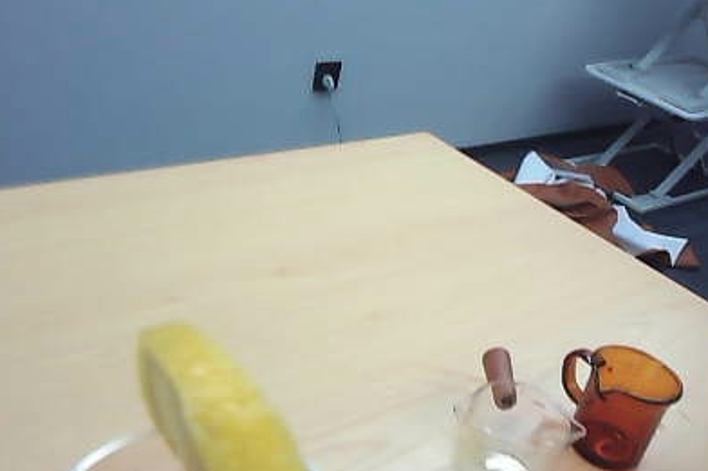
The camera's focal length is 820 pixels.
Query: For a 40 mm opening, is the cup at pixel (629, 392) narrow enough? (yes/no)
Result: No
